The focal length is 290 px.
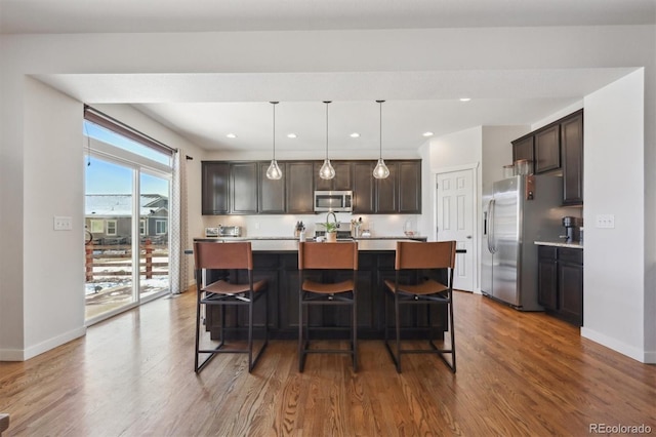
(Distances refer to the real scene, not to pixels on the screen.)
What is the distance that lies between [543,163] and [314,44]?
3423 mm

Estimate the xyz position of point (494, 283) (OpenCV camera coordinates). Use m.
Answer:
(2.32, 0.91, 4.09)

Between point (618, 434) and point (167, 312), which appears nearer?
point (618, 434)

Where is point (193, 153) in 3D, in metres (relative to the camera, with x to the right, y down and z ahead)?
(-2.51, -1.21, 5.45)

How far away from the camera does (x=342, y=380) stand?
2.07 metres

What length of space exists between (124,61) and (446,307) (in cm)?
349

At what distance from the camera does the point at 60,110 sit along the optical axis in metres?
2.65

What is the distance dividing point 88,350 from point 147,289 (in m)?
1.85

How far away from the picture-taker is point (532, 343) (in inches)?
106

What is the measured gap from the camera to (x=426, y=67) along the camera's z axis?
7.56 ft

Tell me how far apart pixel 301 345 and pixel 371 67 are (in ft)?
7.26

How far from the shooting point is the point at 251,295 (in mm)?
2223

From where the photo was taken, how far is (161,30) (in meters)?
2.34

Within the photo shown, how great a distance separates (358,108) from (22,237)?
357cm

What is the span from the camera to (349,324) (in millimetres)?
2727

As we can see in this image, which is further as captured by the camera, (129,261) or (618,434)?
(129,261)

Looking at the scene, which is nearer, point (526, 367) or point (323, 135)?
point (526, 367)

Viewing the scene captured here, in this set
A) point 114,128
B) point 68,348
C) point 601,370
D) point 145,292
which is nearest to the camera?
point 601,370

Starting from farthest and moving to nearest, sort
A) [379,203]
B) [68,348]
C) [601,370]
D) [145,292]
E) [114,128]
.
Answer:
[379,203], [145,292], [114,128], [68,348], [601,370]

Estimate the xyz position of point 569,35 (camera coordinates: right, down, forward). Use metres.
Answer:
(1.88, -1.42, 2.28)

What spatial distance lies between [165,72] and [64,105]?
1.18 metres

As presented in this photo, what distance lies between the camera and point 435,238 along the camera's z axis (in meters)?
5.08

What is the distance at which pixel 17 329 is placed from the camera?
2359mm
